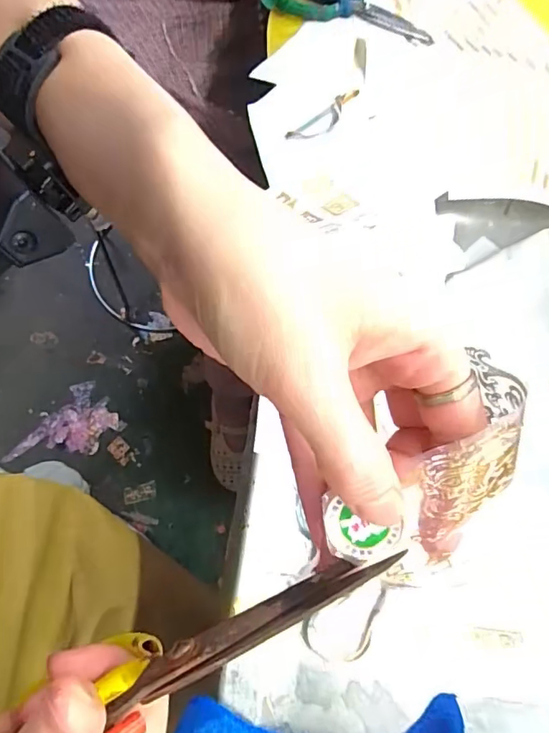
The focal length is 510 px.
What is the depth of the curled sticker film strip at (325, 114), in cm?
44.6
